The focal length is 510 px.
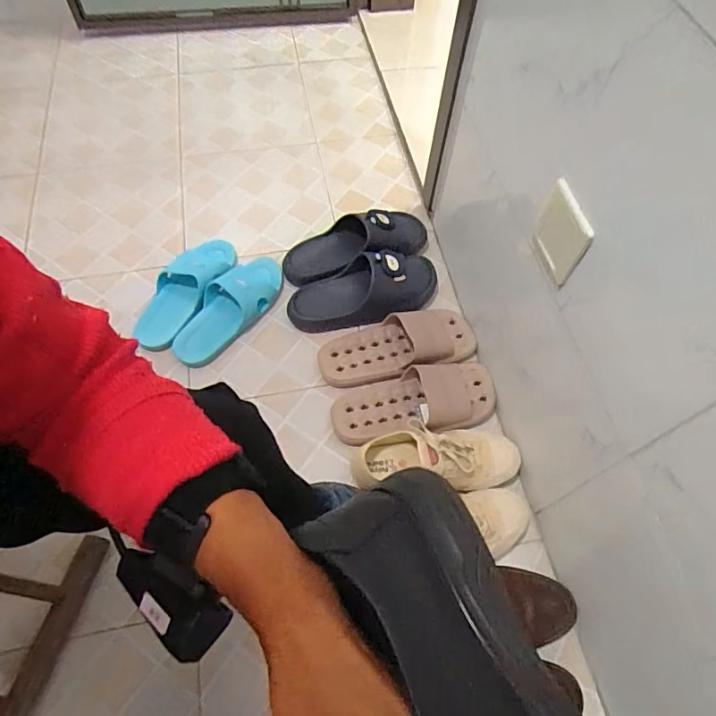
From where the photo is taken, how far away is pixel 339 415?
832mm

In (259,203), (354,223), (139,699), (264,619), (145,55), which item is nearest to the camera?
(264,619)

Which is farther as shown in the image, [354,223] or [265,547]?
[354,223]

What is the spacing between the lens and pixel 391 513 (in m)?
0.297

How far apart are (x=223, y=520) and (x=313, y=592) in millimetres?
59

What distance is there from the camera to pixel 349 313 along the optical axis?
0.924m

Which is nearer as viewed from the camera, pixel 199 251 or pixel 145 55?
pixel 199 251

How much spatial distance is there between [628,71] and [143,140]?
3.468 ft

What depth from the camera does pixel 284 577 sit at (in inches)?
10.16

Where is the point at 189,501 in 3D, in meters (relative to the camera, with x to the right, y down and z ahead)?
(-0.090, 0.077, 0.276)

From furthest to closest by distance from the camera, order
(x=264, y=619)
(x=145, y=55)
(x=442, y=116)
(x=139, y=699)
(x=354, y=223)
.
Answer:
(x=145, y=55), (x=354, y=223), (x=442, y=116), (x=139, y=699), (x=264, y=619)

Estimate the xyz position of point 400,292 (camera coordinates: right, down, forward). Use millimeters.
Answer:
(76, -117, 905)

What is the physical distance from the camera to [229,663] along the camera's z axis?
701 millimetres

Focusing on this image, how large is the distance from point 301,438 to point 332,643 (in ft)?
1.990

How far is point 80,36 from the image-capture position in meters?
1.481

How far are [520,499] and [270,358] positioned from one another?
475 millimetres

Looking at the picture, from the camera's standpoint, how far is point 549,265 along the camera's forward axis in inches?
23.25

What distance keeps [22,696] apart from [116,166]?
3.574 feet

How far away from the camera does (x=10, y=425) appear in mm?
290

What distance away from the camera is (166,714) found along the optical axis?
667 mm

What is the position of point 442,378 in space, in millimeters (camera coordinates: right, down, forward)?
(141, 34, 851)

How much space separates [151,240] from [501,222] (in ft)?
2.431

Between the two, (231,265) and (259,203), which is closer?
(231,265)
